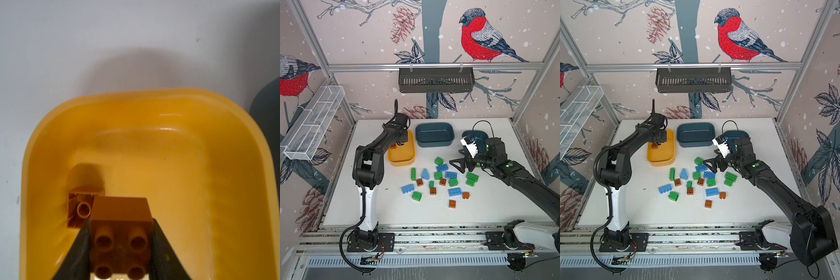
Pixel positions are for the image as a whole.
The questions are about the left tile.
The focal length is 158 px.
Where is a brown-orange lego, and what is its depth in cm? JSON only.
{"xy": [120, 210], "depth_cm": 8.5}
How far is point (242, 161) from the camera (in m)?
0.108
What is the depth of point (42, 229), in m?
0.123
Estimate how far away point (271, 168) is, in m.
0.093
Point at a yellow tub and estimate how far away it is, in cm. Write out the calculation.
Pixel: (236, 145)
Opposite edges: (22, 184), (275, 184)
Span in pixels = 275 - 22 = 253 px
Physical span ≈ 16.1 cm
Distance = focal length · physical span / span in pixels = 158 · 16.1 / 253 = 10.1 cm
